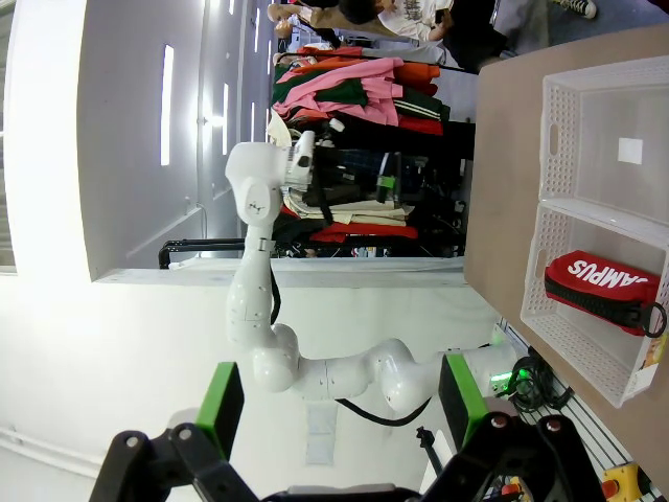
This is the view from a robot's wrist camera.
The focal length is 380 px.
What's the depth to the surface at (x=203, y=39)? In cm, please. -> 364.7 cm
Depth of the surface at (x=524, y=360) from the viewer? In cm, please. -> 87.5 cm
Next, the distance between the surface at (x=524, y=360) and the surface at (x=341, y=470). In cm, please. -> 167.3 cm
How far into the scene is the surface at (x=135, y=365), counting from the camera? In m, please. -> 1.999 m
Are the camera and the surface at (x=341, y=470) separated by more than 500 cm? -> no
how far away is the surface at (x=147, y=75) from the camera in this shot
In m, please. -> 2.467 m
